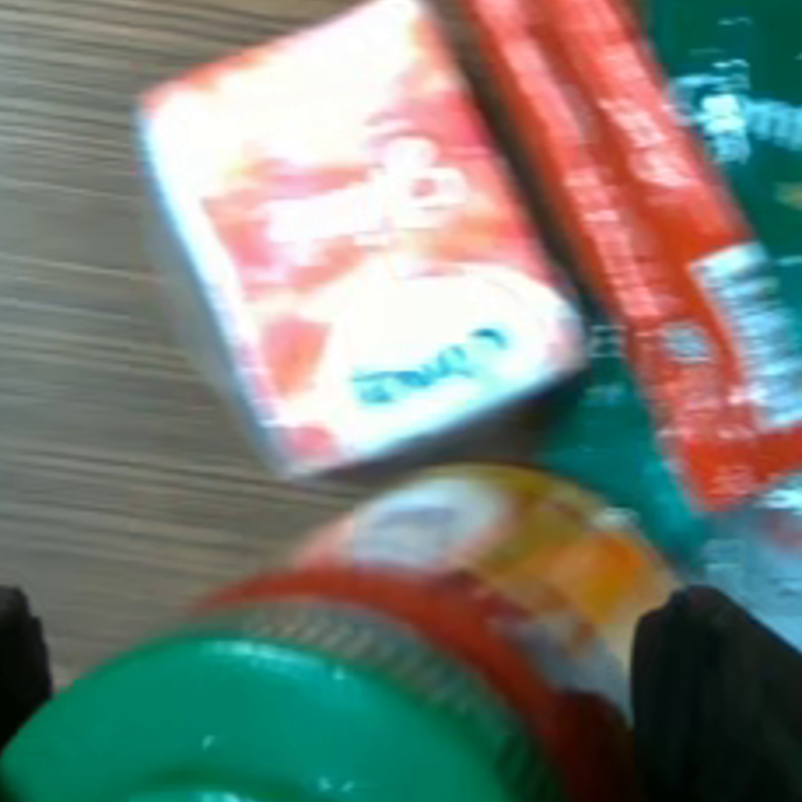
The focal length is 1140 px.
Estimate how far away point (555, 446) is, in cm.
20.7
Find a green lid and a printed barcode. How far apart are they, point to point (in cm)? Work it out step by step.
Green lid: at (239, 754), depth ≈ 7.0 cm
Printed barcode: at (730, 274), depth ≈ 20.0 cm
Difference across the image ≈ 7.7 cm
Depth difference = 20.0 − 7.0 = 13.0 cm
Straight-line distance = √(difference across the image² + depth difference²) = √(7.7² + 13.0²) = 15.1 cm
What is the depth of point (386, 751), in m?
0.069
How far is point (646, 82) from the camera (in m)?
0.211
